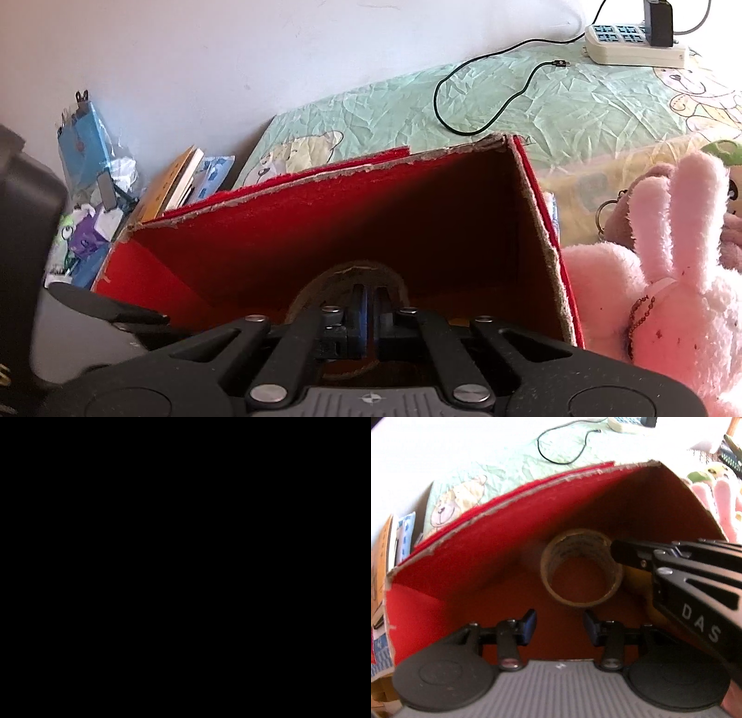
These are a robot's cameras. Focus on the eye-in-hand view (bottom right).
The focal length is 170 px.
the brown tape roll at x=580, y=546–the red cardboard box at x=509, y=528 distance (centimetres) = 9.3
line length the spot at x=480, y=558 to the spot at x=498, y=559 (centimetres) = 2.1
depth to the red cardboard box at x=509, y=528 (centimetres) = 13.9
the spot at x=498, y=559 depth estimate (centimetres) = 17.2
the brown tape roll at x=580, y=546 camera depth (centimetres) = 20.5
